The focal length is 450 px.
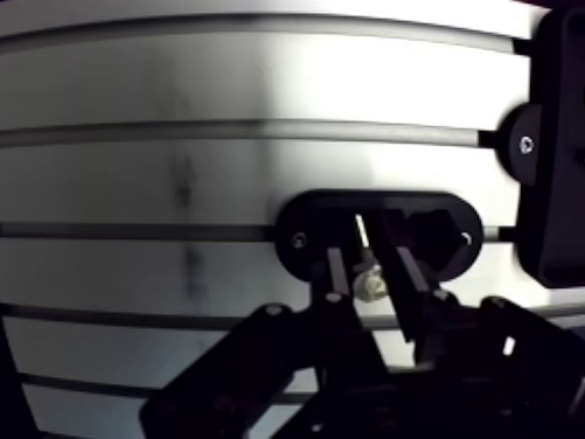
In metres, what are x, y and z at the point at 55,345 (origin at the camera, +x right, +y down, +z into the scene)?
(-0.139, 0.073, 0.229)

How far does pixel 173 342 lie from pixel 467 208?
167 mm

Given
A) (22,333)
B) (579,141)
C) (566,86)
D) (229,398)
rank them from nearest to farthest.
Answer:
(229,398), (566,86), (579,141), (22,333)

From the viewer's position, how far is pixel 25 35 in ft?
0.614

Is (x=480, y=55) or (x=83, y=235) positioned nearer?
(x=480, y=55)

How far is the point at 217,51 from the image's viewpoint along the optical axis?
0.191m

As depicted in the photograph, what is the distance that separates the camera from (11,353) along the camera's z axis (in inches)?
9.10

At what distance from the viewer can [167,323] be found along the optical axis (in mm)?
231

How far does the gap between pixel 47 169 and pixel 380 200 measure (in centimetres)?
16.5

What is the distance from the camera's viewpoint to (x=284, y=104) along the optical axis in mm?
199

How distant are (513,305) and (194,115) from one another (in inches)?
6.05

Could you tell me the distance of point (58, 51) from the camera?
18.6 centimetres

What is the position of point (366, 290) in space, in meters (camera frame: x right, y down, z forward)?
(0.028, 0.027, 0.169)

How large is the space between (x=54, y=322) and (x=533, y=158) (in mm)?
273

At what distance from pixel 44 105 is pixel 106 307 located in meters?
0.110

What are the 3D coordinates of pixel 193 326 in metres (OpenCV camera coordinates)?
(-0.053, 0.057, 0.232)

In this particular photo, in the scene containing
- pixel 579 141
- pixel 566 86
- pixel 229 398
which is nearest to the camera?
pixel 229 398

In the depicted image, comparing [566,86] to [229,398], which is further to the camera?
[566,86]

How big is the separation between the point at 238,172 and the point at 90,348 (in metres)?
0.134

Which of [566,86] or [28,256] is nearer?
[566,86]

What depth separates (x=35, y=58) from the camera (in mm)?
186

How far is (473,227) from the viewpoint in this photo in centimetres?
20.8

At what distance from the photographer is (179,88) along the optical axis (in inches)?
7.66
